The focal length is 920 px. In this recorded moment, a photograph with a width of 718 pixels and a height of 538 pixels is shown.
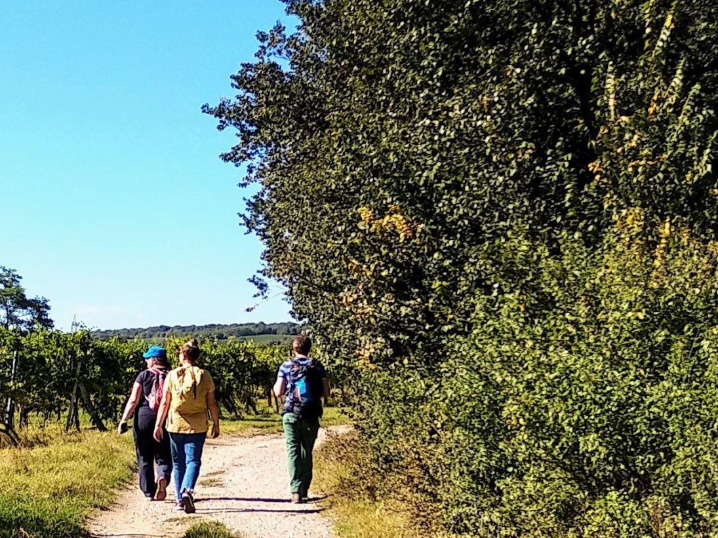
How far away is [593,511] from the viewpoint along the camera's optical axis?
5.78 metres

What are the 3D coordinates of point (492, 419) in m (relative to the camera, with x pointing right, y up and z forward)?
(0.97, -1.13, 7.15)

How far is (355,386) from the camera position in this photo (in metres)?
12.5

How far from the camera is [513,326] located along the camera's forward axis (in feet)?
23.6

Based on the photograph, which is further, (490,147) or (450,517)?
(490,147)

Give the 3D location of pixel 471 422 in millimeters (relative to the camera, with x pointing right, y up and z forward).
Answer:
(827, -1171, 7240)

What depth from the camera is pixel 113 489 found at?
12554 millimetres

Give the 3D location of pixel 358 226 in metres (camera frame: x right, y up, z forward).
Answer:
(-0.04, 0.50, 10.88)

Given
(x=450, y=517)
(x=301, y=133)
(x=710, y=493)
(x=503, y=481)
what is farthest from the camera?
(x=301, y=133)

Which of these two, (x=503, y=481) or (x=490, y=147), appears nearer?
(x=503, y=481)

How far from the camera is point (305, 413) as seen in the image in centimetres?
1116

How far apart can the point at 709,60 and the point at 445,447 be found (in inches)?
250

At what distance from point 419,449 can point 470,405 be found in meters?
2.22

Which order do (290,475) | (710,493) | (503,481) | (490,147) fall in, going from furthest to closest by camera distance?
1. (290,475)
2. (490,147)
3. (503,481)
4. (710,493)

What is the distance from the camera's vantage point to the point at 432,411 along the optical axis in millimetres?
8540

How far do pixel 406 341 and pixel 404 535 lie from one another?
7.44 ft

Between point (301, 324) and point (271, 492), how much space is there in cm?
726

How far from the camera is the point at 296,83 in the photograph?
18.9m

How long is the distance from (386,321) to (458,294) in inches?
40.4

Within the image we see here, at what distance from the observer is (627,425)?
20.2 ft

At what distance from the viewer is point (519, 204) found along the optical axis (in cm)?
965

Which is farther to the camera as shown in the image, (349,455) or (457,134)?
(349,455)

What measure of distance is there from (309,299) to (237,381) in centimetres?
2377
